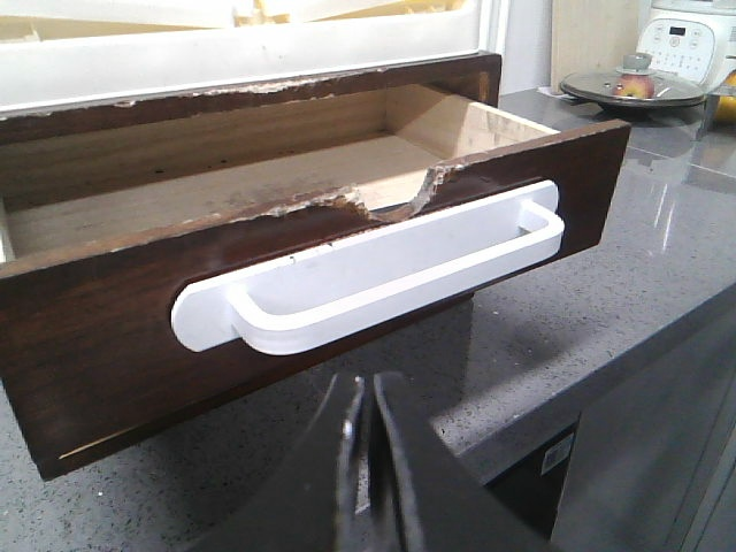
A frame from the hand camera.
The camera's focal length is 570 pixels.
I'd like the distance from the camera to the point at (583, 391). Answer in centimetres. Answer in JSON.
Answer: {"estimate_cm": 42.7}
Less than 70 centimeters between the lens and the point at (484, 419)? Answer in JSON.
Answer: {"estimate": true}
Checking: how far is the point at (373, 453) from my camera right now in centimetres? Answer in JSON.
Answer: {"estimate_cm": 10.2}
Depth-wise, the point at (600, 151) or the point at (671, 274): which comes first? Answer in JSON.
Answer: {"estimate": "point at (600, 151)"}
